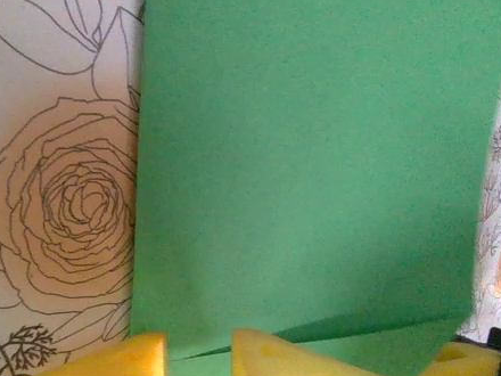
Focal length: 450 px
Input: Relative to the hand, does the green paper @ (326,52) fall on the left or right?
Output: Right
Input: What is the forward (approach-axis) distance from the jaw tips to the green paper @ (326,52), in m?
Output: 0.043 metres
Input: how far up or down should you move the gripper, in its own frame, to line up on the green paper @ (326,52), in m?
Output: Up: 0.055 metres
